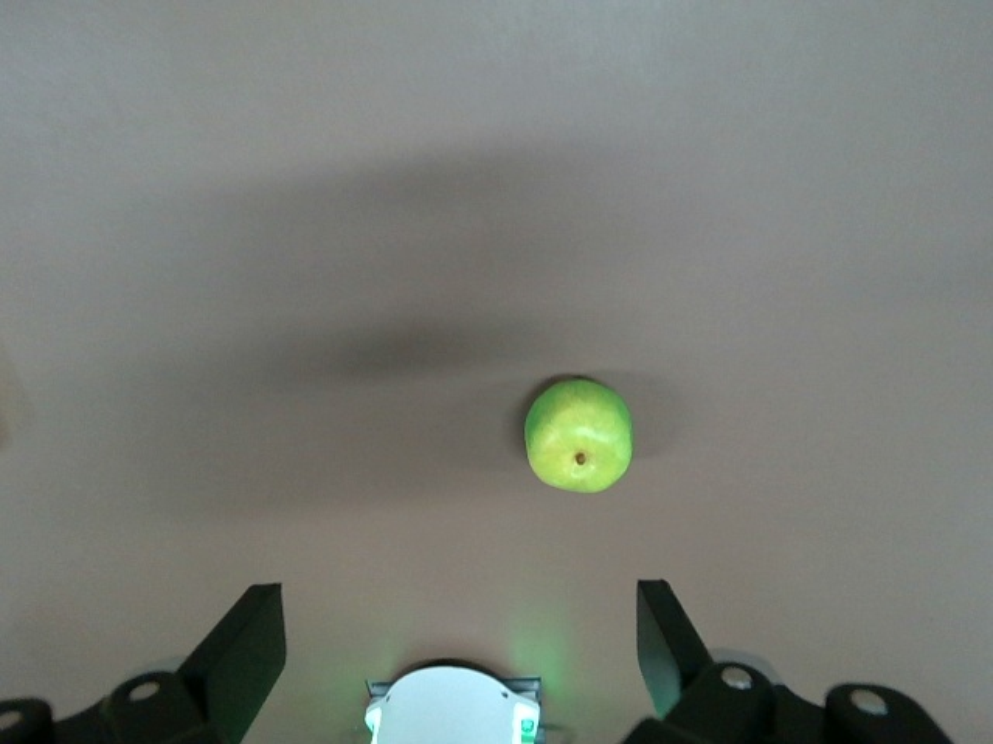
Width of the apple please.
Close to 7.7 cm.

